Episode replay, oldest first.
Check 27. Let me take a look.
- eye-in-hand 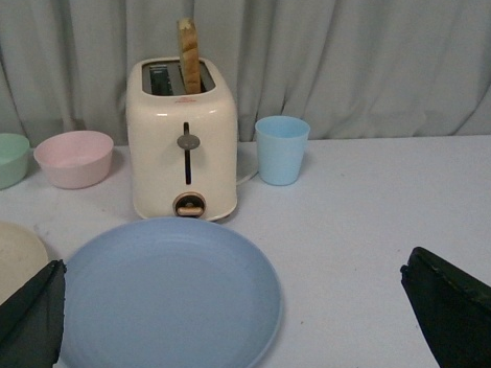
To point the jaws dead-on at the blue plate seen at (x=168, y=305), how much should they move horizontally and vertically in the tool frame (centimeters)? Left by 2.4 cm, down by 25.8 cm.
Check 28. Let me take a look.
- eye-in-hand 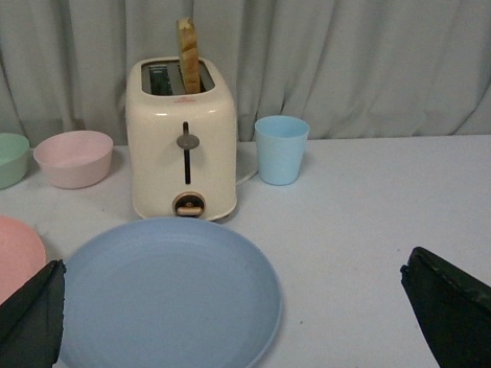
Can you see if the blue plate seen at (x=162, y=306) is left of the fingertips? Yes.
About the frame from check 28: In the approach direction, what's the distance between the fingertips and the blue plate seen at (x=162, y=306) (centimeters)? 21.6 cm.
